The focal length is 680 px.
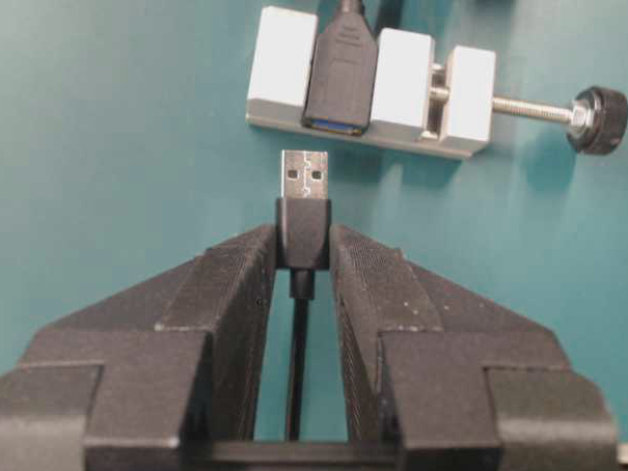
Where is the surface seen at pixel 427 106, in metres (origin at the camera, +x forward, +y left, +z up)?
(0.190, -0.032, 0.036)

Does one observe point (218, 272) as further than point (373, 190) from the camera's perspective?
No

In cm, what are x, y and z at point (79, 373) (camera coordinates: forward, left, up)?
(7.6, 2.7, -1.6)

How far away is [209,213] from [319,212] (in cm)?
3.9

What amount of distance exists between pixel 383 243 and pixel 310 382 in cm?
4.7

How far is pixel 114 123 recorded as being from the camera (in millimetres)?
195

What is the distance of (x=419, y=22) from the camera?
0.715ft

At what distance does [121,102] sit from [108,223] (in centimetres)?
3.6

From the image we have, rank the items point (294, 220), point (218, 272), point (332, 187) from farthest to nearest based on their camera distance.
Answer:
point (332, 187) → point (294, 220) → point (218, 272)

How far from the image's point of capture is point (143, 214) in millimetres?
192

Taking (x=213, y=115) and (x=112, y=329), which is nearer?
(x=112, y=329)

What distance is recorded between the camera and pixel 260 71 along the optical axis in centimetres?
18.6

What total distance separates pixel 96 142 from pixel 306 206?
0.219ft

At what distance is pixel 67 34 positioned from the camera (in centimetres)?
19.7

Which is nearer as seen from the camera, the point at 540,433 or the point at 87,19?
the point at 540,433

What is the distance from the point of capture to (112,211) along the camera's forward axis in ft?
0.62

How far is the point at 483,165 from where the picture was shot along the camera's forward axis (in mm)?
214

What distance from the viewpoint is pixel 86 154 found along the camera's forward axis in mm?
192

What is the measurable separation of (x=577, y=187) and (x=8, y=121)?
173 millimetres

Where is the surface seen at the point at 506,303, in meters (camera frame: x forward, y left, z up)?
(0.207, -0.059, -0.021)

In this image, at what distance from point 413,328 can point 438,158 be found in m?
0.13

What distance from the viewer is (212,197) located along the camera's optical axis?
0.646 ft

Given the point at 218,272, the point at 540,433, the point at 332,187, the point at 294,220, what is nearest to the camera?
the point at 540,433
